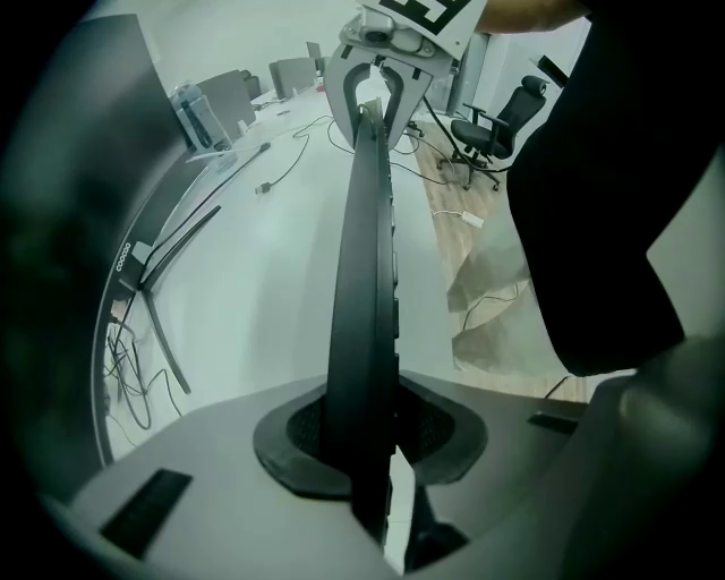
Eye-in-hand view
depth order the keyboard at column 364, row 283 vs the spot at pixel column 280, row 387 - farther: spot at pixel column 280, row 387
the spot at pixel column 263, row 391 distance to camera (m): 0.150
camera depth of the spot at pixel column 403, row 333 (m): 0.176
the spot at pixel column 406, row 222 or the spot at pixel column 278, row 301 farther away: spot at pixel column 406, row 222
